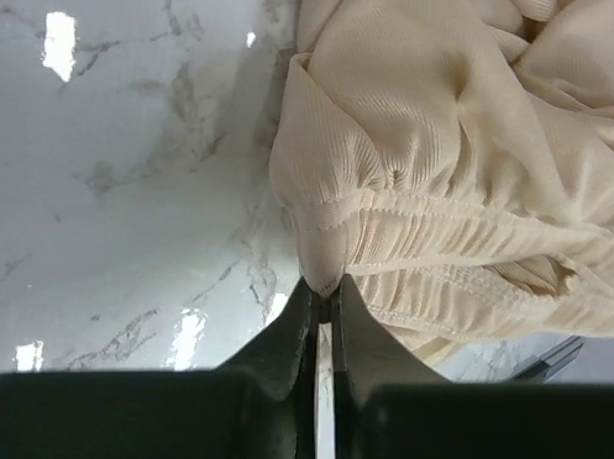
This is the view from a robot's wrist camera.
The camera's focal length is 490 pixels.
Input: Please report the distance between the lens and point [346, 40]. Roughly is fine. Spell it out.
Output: One hundred twenty-nine millimetres.
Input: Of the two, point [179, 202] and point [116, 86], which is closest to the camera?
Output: Point [116, 86].
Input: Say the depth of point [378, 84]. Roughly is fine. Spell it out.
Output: One hundred twenty-nine millimetres.
